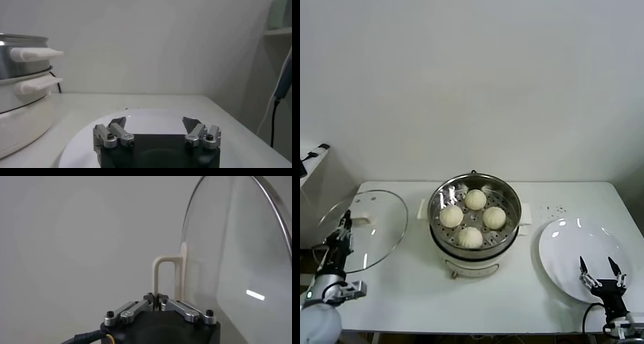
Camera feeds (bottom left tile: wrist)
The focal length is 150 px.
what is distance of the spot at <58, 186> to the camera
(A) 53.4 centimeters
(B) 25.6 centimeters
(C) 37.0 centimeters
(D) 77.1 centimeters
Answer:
A
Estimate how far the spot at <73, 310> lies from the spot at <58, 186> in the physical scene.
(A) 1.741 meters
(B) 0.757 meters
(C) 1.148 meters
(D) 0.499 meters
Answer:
D
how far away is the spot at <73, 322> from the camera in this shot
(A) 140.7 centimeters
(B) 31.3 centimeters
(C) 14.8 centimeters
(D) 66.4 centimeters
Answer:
D
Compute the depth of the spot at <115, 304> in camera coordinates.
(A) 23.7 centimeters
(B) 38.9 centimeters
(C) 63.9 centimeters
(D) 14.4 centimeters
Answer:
C
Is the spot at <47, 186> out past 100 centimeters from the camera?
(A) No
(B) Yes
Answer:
A
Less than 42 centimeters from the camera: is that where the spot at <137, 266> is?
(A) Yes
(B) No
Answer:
B
